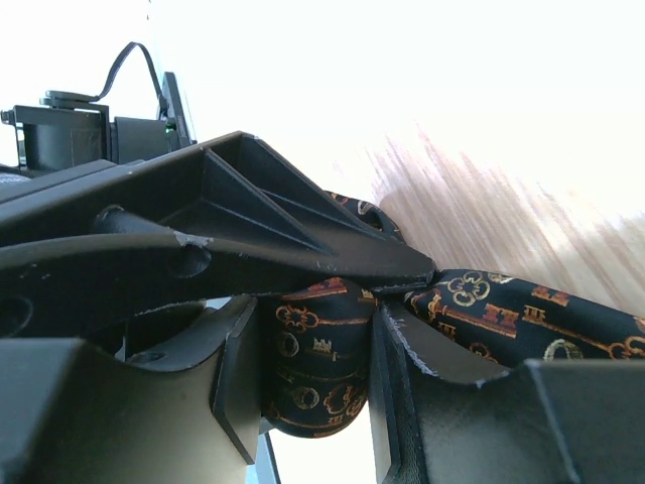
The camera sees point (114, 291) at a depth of 77 mm.
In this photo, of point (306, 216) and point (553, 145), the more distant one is point (306, 216).
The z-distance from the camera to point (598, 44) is 88 mm.
